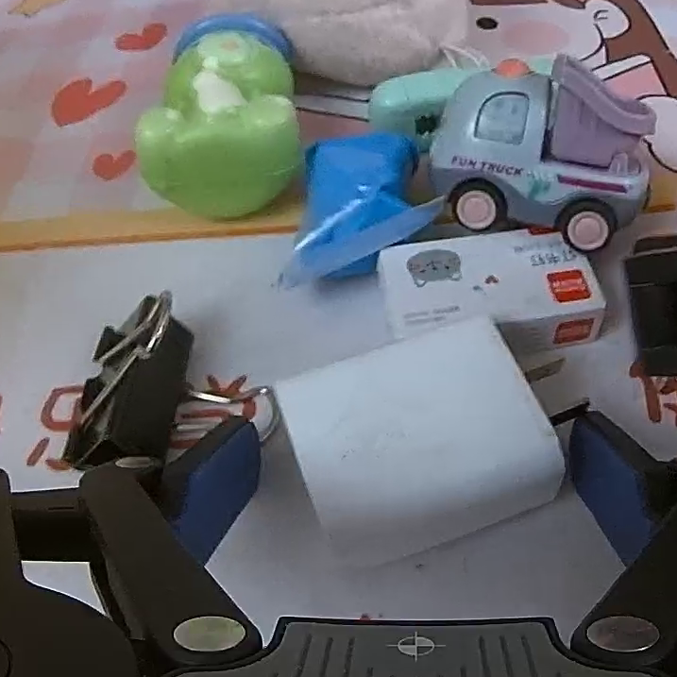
If the white charger block @ (454, 452) were exchanged with the black binder clip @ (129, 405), would the white charger block @ (454, 452) have to travel rightward in the camera's view?
No
If someone accidentally deleted half the image and the black binder clip survived, which half went, right or left?
Right
If the photo were rotated 360 degrees, which side would the white charger block @ (454, 452) end up on, right or left?
Right
